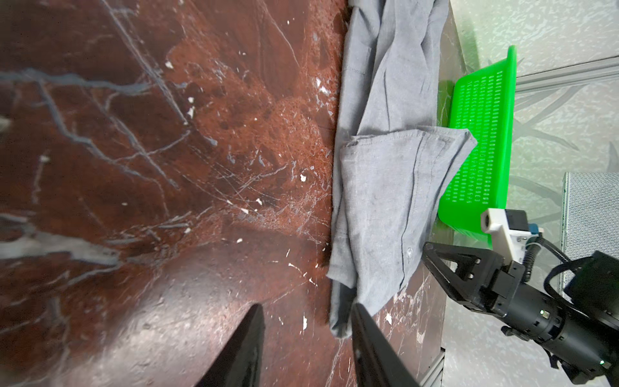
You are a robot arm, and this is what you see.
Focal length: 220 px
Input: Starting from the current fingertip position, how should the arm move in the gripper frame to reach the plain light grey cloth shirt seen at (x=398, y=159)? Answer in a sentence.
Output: Seen from the gripper's frame, the fingertips reach the plain light grey cloth shirt by moving 0.096 m right, 0.016 m up and 0.153 m forward.
